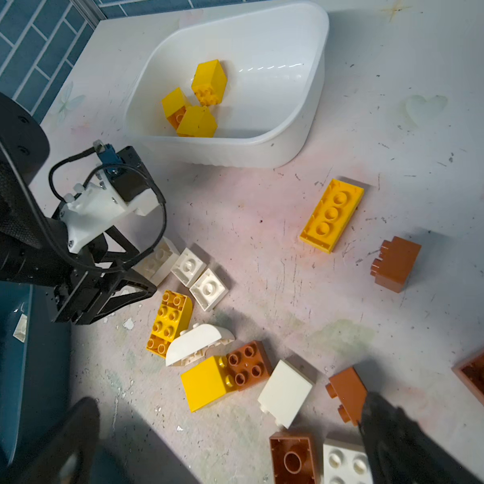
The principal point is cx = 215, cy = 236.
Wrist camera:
Assuming camera axes x right, y down, z forward, what's the position vector of the heart with respect to the gripper fingertips, in centimetres?
(19.4, -18.0, 17.0)
